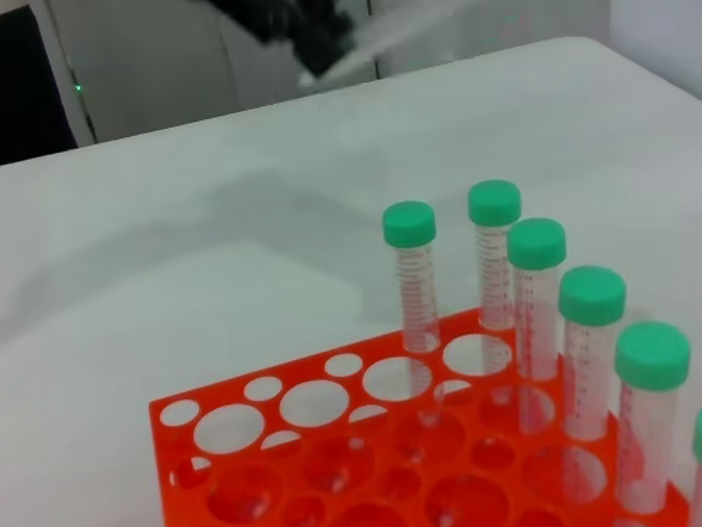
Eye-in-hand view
(1) Give me the depth of pixel (541, 58). Reply in plain English.
Solution: Somewhere near 82.8 cm.
(2) Camera distance of pixel (456, 132)? Reply in plain English.
Solution: About 71.4 cm.
(3) Between pixel (488, 201) and pixel (108, 252), what's the distance? Reply in plain English.
Solution: It comes to 35.3 cm.
(4) Is pixel (566, 373) nearer than 17 cm to the camera or not? (yes/no)
Solution: no
(5) Does the camera see pixel (108, 252) from a shorter distance than pixel (488, 201)? (yes/no)
Solution: no
(6) How distant is pixel (159, 244) from pixel (414, 128)? Reply in plain English.
Solution: I get 24.9 cm.
